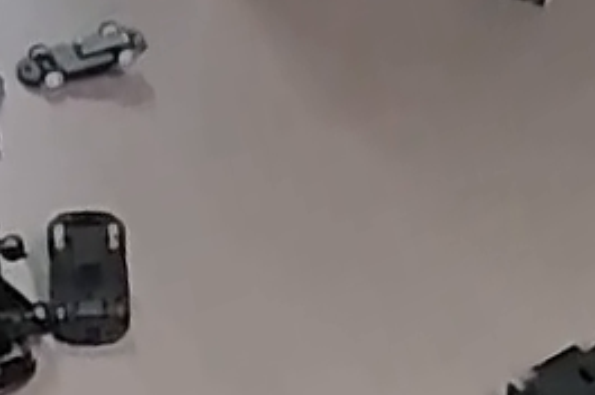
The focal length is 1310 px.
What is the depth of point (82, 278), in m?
0.497
